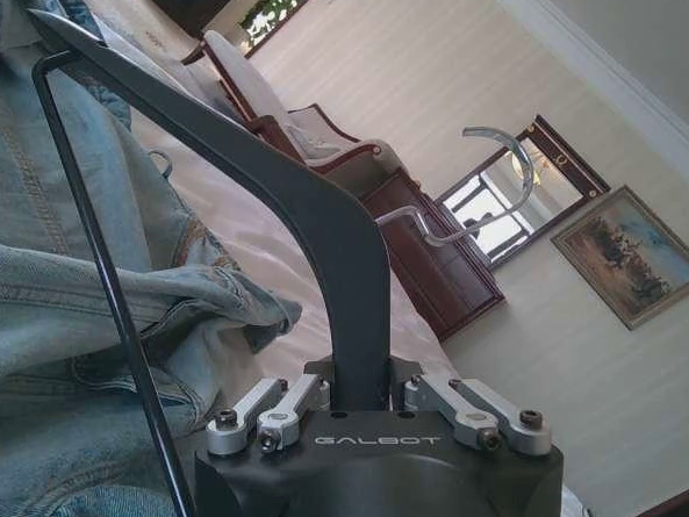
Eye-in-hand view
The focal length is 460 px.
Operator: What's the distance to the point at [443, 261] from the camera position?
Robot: approximately 304.1 cm
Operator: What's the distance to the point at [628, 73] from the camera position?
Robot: approximately 315.6 cm
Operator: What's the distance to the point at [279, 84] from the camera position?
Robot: approximately 424.1 cm
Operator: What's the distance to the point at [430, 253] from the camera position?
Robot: approximately 306.4 cm
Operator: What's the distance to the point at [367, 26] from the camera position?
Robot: approximately 398.7 cm
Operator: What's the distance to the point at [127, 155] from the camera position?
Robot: approximately 49.3 cm
